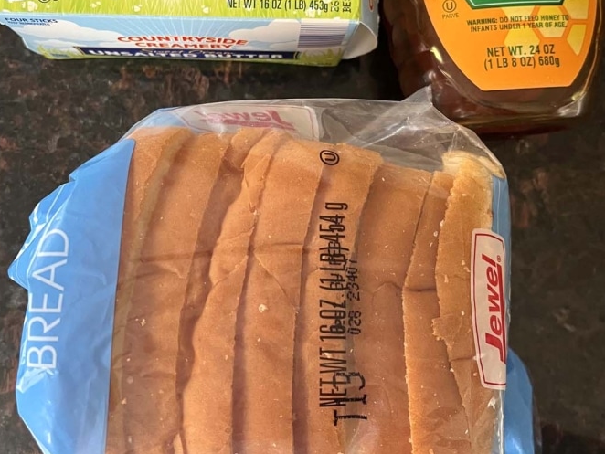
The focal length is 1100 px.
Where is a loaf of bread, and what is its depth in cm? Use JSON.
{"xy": [297, 320], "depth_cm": 33.0}
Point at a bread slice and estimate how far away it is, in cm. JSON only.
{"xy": [274, 324], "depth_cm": 32.6}
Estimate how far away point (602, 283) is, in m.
0.424
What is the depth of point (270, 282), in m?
0.329
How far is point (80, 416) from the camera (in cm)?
33.0
